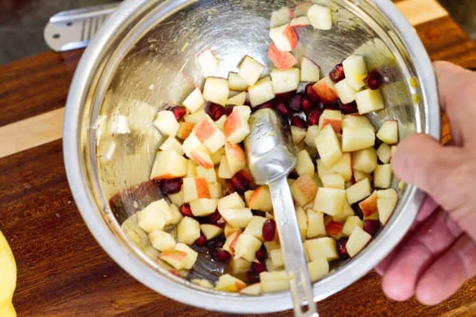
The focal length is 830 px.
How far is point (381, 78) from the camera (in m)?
0.360
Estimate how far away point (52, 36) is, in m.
0.429
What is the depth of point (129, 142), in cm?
36.6
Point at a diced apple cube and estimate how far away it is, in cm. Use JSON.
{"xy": [328, 146], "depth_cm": 36.2}
